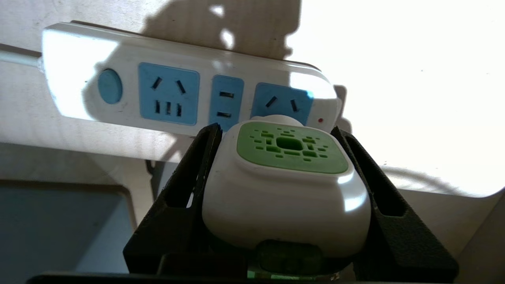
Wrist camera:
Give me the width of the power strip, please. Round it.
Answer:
The power strip: about 0.05 meters.
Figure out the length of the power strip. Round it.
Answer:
My estimate is 0.16 meters.
